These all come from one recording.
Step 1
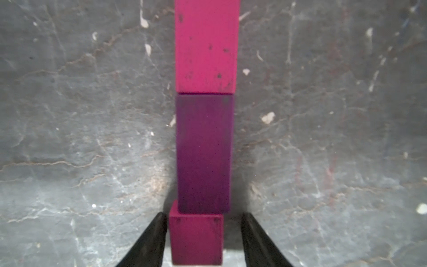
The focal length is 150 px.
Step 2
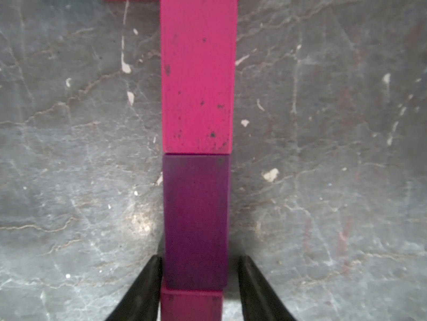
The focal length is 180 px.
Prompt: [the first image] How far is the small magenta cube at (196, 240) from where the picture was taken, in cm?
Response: 8.3

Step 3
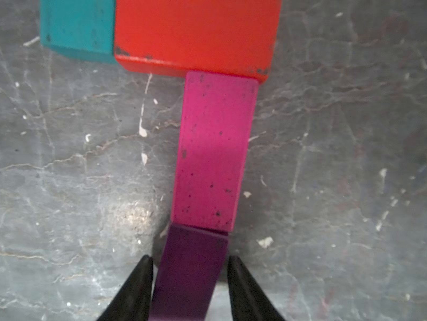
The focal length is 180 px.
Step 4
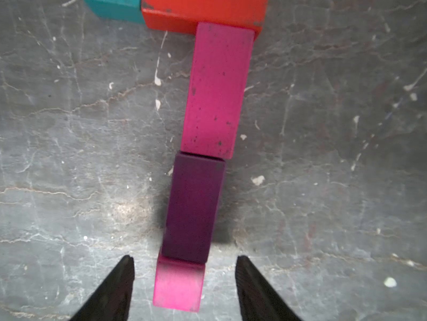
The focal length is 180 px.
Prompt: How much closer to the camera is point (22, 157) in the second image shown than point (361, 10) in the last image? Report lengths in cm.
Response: 2.5

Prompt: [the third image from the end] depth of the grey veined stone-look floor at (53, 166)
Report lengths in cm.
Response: 8.5

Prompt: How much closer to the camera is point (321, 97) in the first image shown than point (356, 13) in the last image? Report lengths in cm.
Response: 2.5

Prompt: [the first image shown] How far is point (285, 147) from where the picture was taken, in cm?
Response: 8.9

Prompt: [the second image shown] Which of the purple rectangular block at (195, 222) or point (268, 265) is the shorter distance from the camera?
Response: purple rectangular block at (195, 222)

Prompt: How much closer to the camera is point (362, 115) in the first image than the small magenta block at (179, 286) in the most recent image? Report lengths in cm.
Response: 2.2

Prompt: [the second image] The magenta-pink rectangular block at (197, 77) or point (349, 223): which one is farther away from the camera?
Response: point (349, 223)

